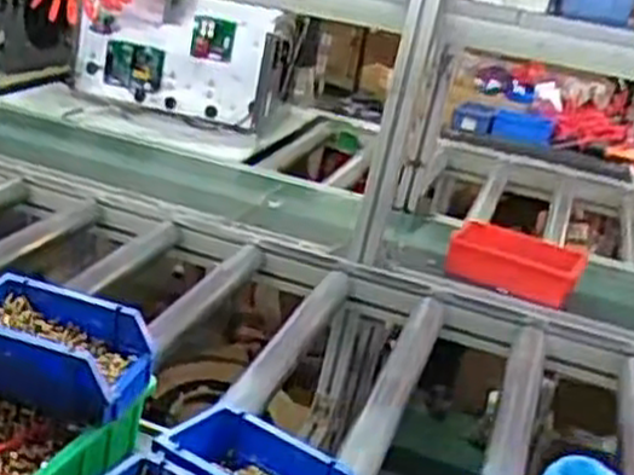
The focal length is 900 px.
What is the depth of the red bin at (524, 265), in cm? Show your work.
Edges: (448, 244), (577, 282)
Physical size ≈ 20.9 cm
Size in pixels = √((577 - 448)² + (282 - 244)²) = 134 px
Distance = focal length × physical size / size in pixels = 900 × 20.9 / 134 = 140.4 cm
